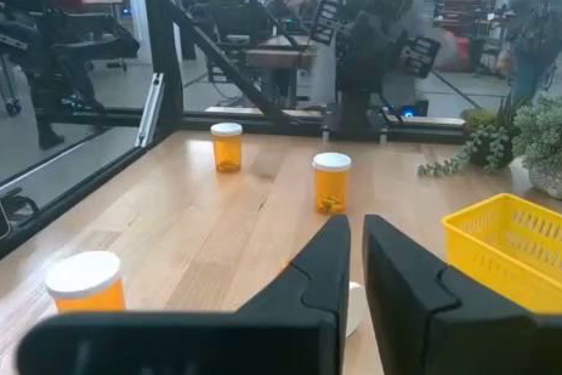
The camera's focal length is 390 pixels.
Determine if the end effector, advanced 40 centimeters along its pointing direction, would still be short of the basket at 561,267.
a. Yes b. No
b
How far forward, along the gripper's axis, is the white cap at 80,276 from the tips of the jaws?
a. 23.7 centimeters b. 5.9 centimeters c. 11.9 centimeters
c
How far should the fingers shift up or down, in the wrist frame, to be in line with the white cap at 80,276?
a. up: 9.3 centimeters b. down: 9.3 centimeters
b
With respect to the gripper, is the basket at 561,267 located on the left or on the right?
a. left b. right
b
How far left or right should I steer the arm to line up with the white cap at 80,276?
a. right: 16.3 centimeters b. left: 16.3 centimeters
b
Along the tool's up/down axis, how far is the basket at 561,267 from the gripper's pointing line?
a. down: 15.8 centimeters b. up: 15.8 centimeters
a
